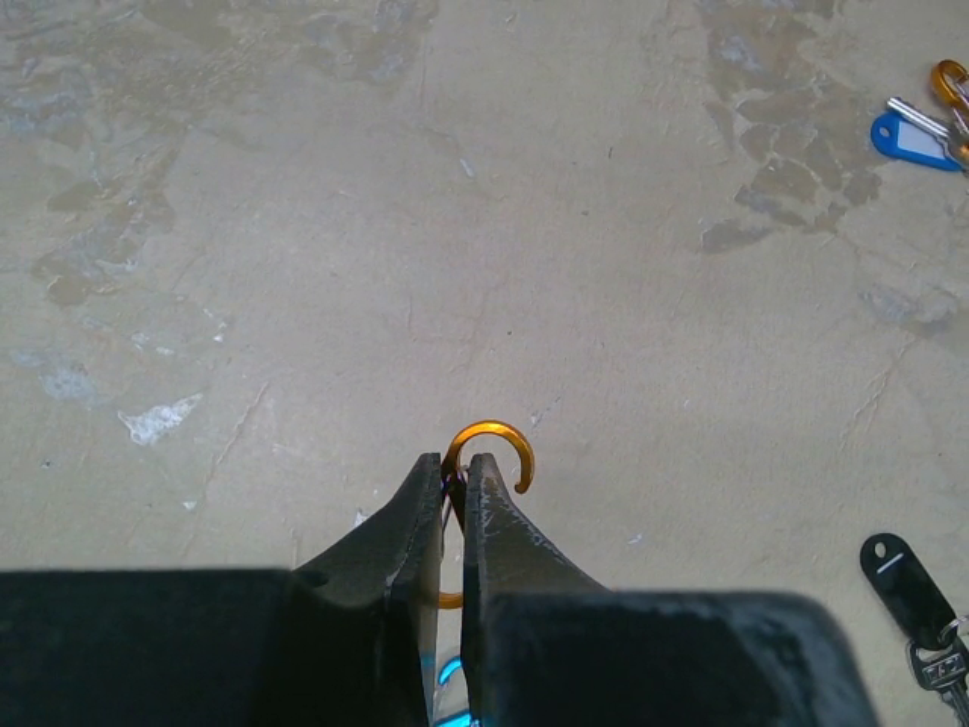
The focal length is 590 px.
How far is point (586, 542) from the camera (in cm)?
23.2
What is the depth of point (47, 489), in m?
0.22
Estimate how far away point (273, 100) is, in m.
0.25
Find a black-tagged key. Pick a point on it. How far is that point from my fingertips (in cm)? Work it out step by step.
Where the fingertips would meet: pixel (459, 467), depth ≈ 14.8 cm
Black-tagged key: pixel (900, 579), depth ≈ 23.8 cm
Ahead = object depth - fingertip depth = 23.8 - 14.8 = 9.0 cm
Right of the fingertips ≈ 17.5 cm
Down from the fingertips ≈ 6.1 cm
Distance = √(ahead² + right² + down²) = √(9.0² + 17.5² + 6.1²) = 20.6 cm
